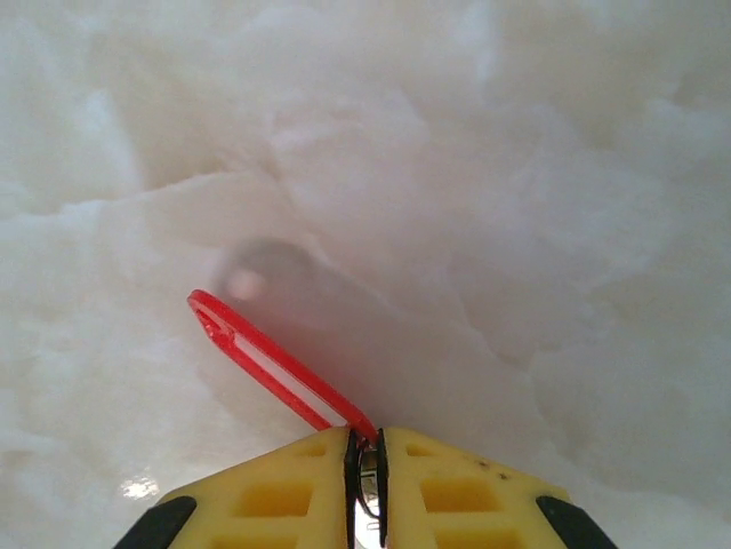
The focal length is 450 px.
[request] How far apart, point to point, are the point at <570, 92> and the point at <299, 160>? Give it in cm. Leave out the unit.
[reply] 5.9
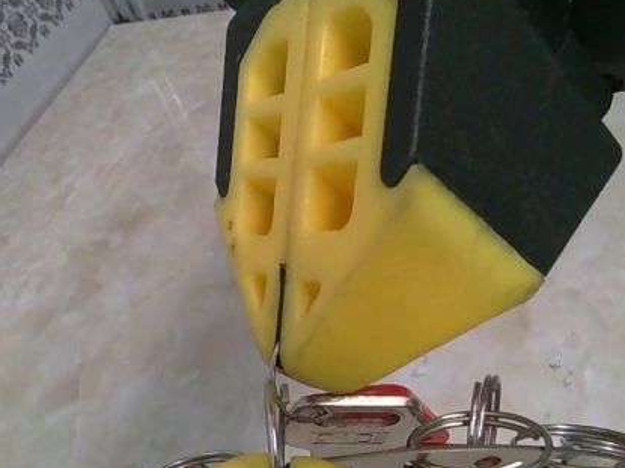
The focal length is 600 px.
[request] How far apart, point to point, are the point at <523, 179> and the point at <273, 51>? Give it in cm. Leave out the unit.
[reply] 4.8
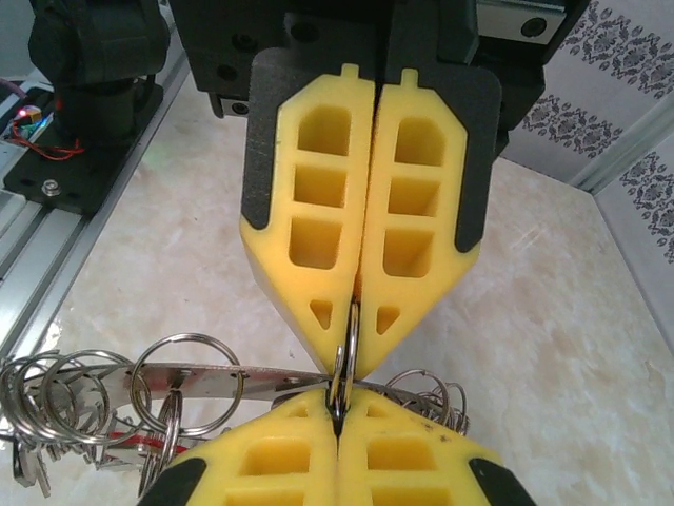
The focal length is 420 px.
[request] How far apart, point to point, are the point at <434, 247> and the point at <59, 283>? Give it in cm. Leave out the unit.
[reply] 31.8
